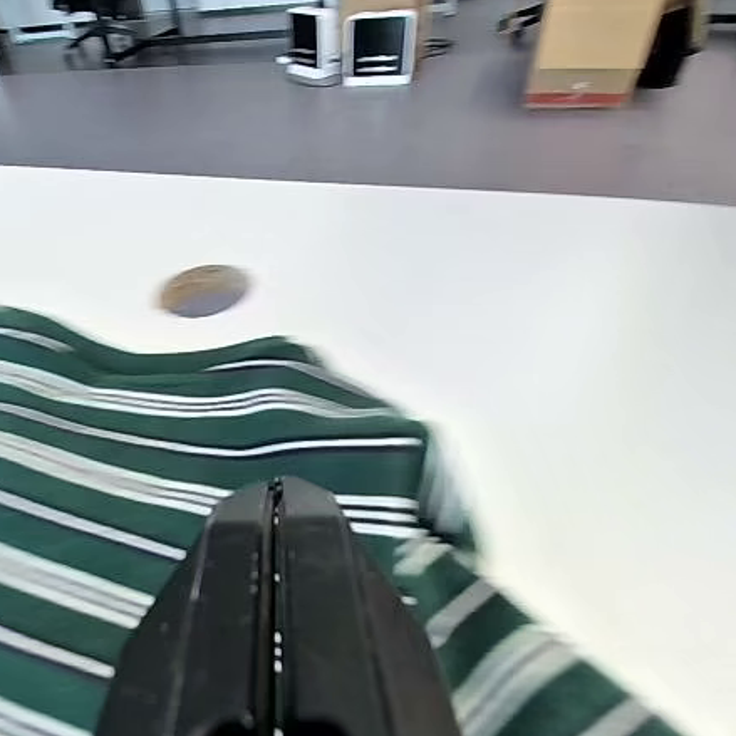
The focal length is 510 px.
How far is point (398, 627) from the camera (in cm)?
6.2
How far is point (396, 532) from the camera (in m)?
0.157
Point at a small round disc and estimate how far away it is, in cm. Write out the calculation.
Pixel: (202, 292)
Opposite edges: (160, 291), (248, 291)
Apparent span = 248 - 160 = 88 px
Actual span ≈ 5.0 cm
Depth = focal length · actual span / apparent span = 510 · 5.0 / 88 = 29.0 cm
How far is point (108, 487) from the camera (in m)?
0.181
